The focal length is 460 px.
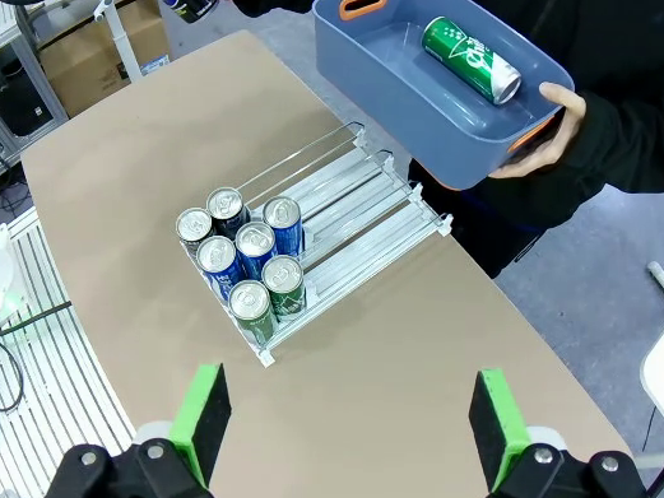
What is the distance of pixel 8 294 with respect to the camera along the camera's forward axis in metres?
0.814

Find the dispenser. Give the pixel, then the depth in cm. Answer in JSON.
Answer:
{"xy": [356, 209], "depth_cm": 77.2}

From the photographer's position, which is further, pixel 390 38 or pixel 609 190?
pixel 609 190

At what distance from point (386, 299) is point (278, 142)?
359mm

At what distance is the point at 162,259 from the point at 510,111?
22.76 inches

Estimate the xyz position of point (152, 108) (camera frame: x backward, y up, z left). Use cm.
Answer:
(-87.3, 29.0, 37.3)

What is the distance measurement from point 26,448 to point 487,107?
3.249ft

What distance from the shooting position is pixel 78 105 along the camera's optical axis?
6.018 feet

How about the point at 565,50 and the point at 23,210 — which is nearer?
the point at 565,50

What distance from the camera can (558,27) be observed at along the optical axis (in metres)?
0.521

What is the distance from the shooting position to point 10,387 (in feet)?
2.439

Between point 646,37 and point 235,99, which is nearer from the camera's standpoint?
point 646,37

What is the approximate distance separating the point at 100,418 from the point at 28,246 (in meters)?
0.437

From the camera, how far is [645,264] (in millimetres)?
1763

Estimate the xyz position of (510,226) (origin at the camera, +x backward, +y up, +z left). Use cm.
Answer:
(-89.5, 4.8, -36.6)

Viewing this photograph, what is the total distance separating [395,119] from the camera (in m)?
0.493

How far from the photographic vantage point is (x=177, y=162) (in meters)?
0.815

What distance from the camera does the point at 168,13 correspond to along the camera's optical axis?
2.310 m
